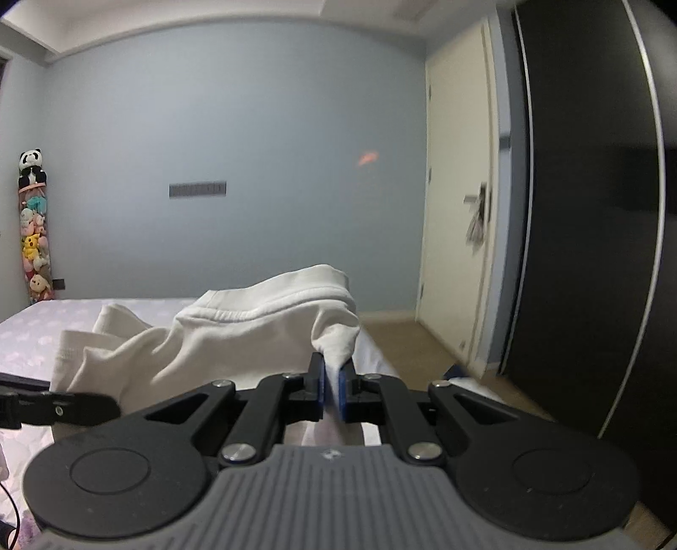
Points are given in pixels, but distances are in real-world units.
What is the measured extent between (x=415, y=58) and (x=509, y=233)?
70.06 inches

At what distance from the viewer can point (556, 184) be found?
119.3 centimetres

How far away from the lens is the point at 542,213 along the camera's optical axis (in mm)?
1323

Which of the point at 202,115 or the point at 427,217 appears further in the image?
the point at 427,217

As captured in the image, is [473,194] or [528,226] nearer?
[528,226]

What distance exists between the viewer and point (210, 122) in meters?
1.96

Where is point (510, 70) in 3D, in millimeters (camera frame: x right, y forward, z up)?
(973, 1282, 1221)

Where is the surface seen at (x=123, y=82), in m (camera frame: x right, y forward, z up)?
(-1.732, 1.674, 1.626)

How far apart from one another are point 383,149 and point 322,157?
496 millimetres

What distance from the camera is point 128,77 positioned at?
5.493 feet

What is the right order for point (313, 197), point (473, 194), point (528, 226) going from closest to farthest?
point (528, 226) → point (473, 194) → point (313, 197)

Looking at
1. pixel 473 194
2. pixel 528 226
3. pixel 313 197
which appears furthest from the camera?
pixel 313 197

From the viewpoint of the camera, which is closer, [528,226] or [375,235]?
[528,226]

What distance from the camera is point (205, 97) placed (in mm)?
1899

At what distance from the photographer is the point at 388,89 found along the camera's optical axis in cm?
216.5

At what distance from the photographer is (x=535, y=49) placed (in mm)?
1062

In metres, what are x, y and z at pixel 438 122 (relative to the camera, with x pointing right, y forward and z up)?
(0.776, 2.135, 1.271)

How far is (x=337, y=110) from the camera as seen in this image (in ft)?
7.04

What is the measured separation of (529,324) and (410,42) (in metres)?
2.43

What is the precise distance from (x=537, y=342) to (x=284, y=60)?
2.57 m

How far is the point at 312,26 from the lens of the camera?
6.210 feet

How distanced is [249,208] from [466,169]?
1557 millimetres

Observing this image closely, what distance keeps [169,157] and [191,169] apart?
21.6 cm
